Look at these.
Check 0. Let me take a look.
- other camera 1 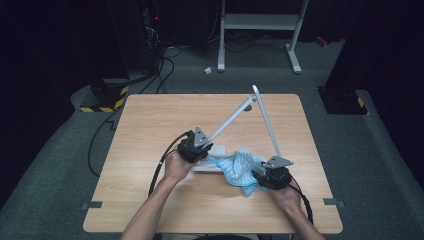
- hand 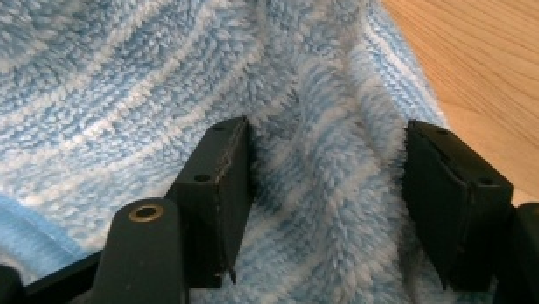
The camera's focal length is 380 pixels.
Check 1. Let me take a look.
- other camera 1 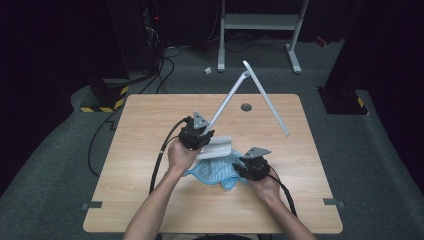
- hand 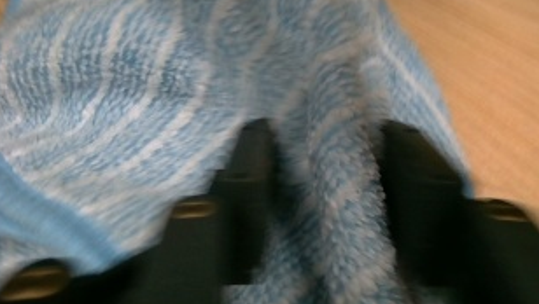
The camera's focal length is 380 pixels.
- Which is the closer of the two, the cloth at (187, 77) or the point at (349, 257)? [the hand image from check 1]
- The point at (349, 257)
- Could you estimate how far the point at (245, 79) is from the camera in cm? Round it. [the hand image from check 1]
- 13 cm
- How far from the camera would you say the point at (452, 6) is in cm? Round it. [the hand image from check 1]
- 17 cm
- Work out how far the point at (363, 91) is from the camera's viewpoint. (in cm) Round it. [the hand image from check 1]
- 10 cm
